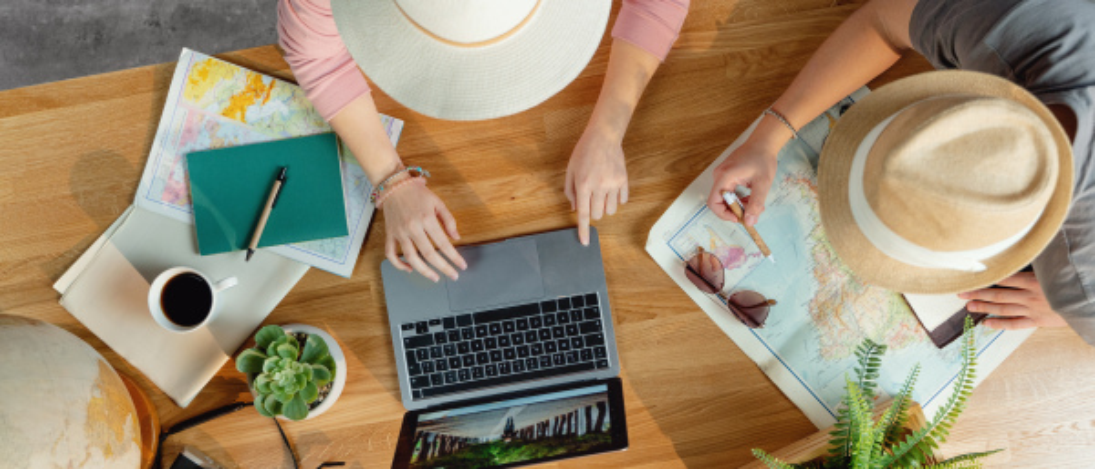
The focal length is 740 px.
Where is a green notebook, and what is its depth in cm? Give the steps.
Position in the image: (250, 188)
Opposite edges: (192, 201), (340, 183)
Apparent size = sqrt((340 - 192)^2 + (201 - 183)^2) = 149 px
Real size ≈ 21.8 cm
Depth = focal length * real size / apparent size = 740 * 21.8 / 149 = 108.3 cm
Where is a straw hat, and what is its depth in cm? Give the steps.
Position in the image: (944, 183)
Opposite edges: (822, 212), (1070, 152)
Apparent size = sqrt((1070 - 822)^2 + (212 - 152)^2) = 255 px
Real size ≈ 24.8 cm
Depth = focal length * real size / apparent size = 740 * 24.8 / 255 = 72.0 cm
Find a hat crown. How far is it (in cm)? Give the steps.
Position in the image: (960, 172)
Opposite edges: (864, 187), (1055, 157)
Apparent size = sqrt((1055 - 864)^2 + (187 - 157)^2) = 193 px
Real size ≈ 18.4 cm
Depth = focal length * real size / apparent size = 740 * 18.4 / 193 = 70.5 cm
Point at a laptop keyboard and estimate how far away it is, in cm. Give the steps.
Position in the image: (504, 345)
Opposite edges: (407, 362), (603, 329)
Apparent size = sqrt((603 - 407)^2 + (362 - 329)^2) = 199 px
Real size ≈ 28.4 cm
Depth = focal length * real size / apparent size = 740 * 28.4 / 199 = 105.6 cm
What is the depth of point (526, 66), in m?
0.76
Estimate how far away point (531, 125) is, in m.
1.10
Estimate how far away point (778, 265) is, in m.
1.06
